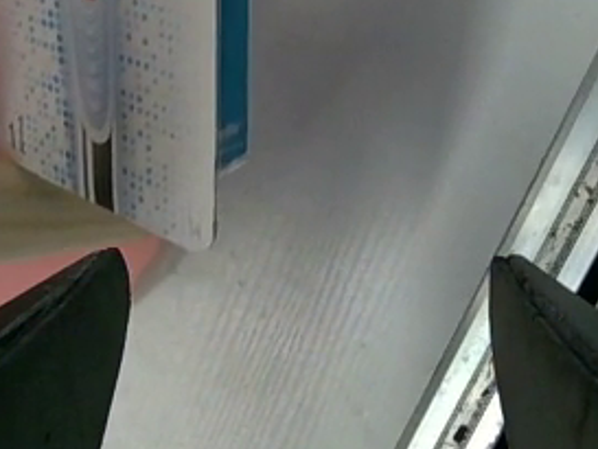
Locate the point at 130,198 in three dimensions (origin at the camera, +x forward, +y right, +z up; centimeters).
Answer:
(19.3, -3.7, 0.6)

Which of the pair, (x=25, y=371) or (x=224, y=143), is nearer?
(x=25, y=371)

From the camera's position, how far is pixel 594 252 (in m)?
0.309

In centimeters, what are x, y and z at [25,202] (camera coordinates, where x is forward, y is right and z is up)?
(22.7, -7.1, 0.6)

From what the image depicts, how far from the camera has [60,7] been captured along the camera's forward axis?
0.185 meters

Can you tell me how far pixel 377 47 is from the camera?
314 mm

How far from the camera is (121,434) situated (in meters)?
0.350

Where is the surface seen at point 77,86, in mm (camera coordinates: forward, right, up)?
(191, -49, 31)

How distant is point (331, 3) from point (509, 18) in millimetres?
65

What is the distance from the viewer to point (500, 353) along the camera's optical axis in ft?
0.465

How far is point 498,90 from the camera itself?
30.5cm

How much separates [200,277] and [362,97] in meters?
0.093

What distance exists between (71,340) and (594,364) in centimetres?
6.9

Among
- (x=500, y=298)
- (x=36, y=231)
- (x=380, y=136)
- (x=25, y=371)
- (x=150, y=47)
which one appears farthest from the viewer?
(x=380, y=136)

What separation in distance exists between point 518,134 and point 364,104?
0.057m

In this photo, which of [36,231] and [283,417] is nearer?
[36,231]

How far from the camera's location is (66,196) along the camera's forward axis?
246 mm

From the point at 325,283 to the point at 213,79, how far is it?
0.174 meters

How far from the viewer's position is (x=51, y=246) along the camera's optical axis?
0.820ft

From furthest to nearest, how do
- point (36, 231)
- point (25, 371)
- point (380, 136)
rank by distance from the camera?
point (380, 136)
point (36, 231)
point (25, 371)

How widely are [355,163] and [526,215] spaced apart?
0.213ft

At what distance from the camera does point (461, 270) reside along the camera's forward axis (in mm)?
313

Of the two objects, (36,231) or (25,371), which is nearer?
(25,371)
